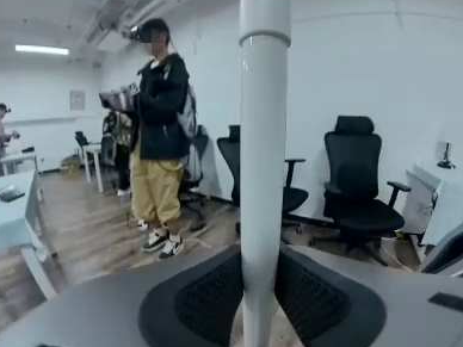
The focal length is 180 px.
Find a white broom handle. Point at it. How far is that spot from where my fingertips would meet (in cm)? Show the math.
Where the fingertips would meet: at (269, 240), depth ≈ 11.0 cm
White broom handle: at (263, 154), depth ≈ 7.4 cm
Forward = object depth - fingertip depth = 7.4 - 11.0 = -3.6 cm
Right of the fingertips ≈ -0.5 cm
Down from the fingertips ≈ -5.5 cm
Distance = √(forward² + right² + down²) = √((-3.6)² + (-0.5)² + (-5.5)²) = 6.6 cm
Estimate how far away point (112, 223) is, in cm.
164.8
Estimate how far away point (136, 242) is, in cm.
139.8
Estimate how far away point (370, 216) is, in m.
1.118
